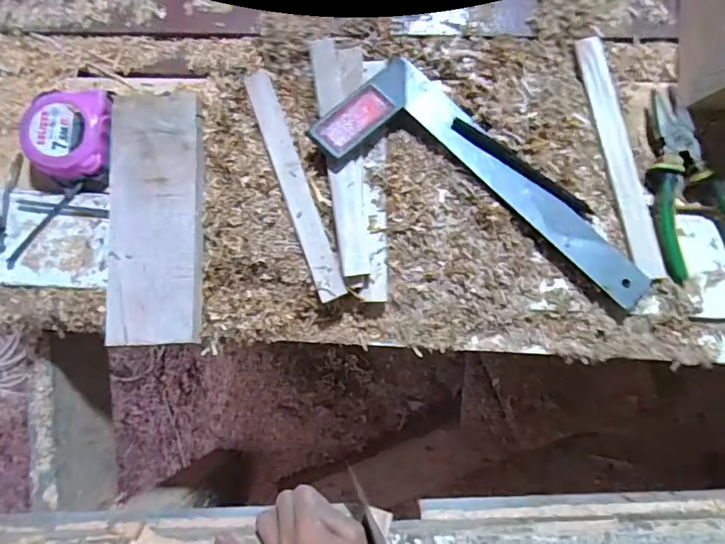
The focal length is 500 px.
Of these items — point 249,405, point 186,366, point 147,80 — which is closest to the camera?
point 147,80

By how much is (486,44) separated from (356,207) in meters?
0.202

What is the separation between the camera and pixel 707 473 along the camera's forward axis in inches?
35.71

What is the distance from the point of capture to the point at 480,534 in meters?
0.419

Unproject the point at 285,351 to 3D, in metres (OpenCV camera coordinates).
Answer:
(-0.134, 0.137, 0.867)

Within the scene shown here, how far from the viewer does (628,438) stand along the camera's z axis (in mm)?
848

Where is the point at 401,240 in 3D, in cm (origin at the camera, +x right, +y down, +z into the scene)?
(3.4, -2.8, 44.4)

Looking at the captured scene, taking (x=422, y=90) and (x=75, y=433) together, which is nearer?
(x=422, y=90)

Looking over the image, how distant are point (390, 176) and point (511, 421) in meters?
0.511

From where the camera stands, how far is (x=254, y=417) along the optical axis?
867 mm

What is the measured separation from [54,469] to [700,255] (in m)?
0.653

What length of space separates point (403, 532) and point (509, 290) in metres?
0.226

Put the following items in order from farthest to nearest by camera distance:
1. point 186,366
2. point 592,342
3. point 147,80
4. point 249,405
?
1. point 186,366
2. point 249,405
3. point 147,80
4. point 592,342

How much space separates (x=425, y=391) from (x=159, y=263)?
56.8cm

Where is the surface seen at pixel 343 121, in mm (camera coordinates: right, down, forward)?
(-16, -133, 440)

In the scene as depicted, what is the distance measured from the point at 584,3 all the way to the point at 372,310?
1.126 ft

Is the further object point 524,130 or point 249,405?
point 249,405

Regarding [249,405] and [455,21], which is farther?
[249,405]

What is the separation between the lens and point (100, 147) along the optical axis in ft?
1.503

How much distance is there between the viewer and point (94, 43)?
491mm

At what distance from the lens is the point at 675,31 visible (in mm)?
461

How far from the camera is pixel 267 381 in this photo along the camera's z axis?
2.805 feet

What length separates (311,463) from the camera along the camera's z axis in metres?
0.879
